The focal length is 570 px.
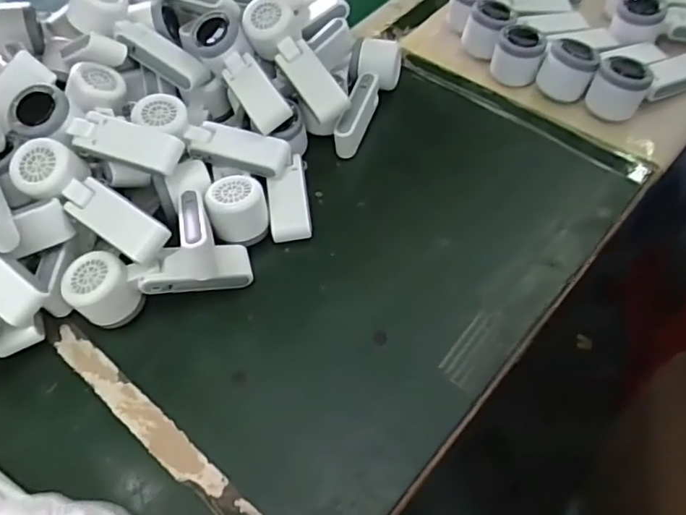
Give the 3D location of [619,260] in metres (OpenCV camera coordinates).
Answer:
(0.530, 0.006, 1.070)

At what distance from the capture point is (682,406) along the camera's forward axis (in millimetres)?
702

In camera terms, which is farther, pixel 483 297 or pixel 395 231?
pixel 395 231

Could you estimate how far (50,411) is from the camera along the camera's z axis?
50.4cm

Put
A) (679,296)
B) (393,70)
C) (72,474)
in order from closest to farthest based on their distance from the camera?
(72,474) < (393,70) < (679,296)

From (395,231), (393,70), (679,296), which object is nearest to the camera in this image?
(395,231)

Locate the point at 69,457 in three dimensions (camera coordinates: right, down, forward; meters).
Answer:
(-0.227, 0.166, 0.478)

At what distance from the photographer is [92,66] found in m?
0.623

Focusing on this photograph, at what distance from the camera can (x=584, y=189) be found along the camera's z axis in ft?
1.865

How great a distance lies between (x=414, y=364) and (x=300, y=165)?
247 millimetres

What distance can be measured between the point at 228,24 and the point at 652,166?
1.605ft

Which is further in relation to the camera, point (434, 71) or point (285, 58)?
point (434, 71)

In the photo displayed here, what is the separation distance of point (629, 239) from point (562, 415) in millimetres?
421

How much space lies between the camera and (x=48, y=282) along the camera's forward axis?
53.3 cm

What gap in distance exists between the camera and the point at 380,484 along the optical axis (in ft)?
1.473

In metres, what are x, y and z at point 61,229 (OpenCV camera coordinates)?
(-0.262, -0.026, 0.537)

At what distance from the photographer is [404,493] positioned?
1.453ft

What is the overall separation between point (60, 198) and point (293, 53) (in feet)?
0.931

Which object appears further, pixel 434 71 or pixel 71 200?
pixel 434 71

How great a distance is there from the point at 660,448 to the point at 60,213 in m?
0.800

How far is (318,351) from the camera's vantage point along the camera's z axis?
1.724 ft

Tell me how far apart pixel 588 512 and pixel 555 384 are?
0.913 ft

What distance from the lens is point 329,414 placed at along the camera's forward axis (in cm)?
49.2
